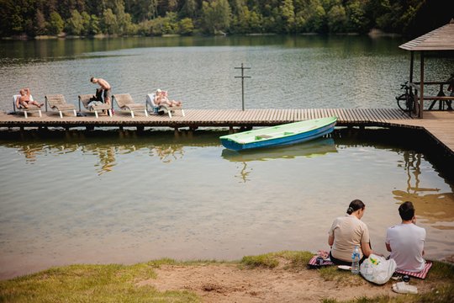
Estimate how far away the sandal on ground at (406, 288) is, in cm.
881.2
